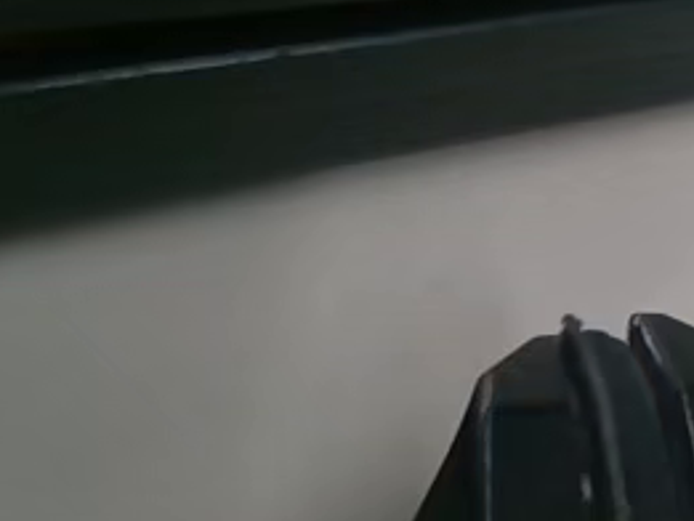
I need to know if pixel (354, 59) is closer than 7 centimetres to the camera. no
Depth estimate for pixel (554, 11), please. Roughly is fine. 12 centimetres
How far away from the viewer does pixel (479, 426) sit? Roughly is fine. 7 centimetres
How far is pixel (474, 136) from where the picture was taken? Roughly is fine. 13 centimetres
